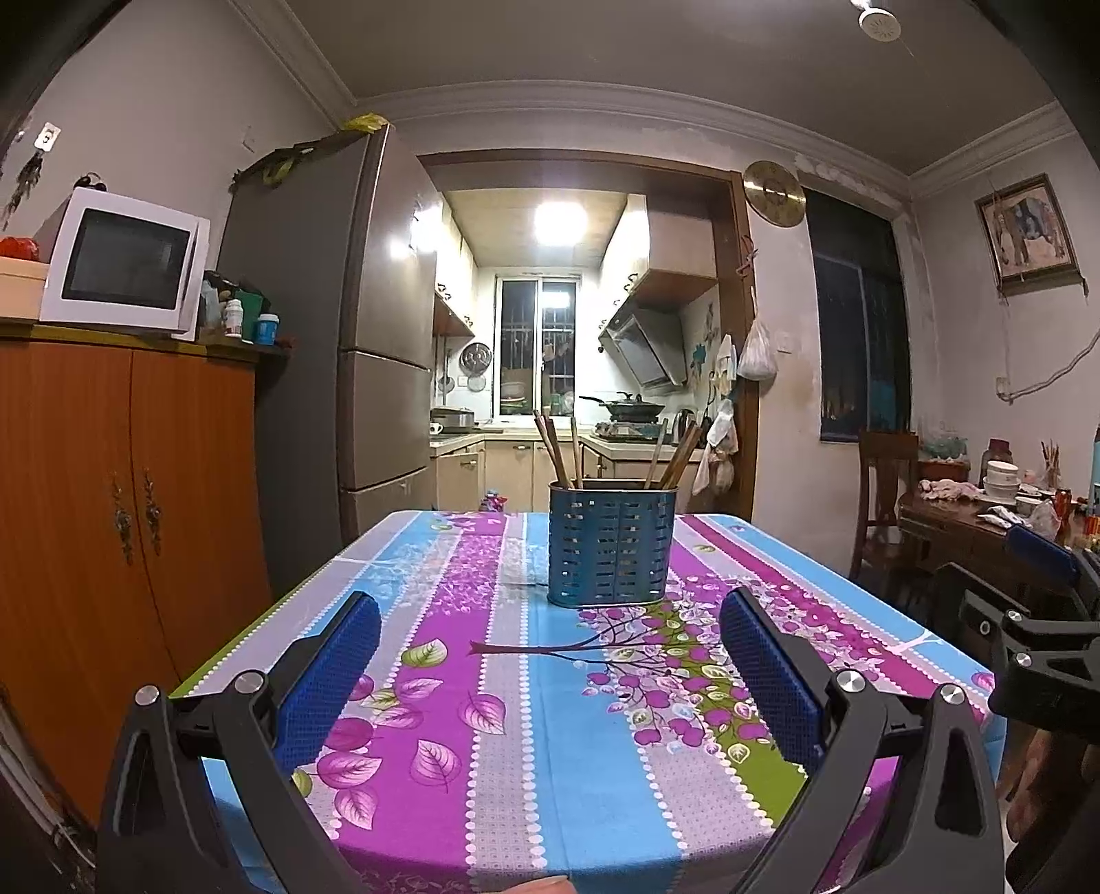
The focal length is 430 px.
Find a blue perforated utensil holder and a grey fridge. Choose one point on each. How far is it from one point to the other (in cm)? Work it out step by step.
Blue perforated utensil holder: pixel (609, 529), depth: about 46.5 cm
Grey fridge: pixel (326, 243), depth: about 90.8 cm
Offset across the image: about 94.2 cm
Depth offset = 90.8 - 46.5 = 44.3 cm
Straight-line distance = sqrt(offset across the image^2 + depth offset^2) = sqrt(94.2^2 + 44.3^2) = 104.1 cm
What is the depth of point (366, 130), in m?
0.86
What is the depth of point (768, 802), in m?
0.17
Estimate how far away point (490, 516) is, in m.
0.89
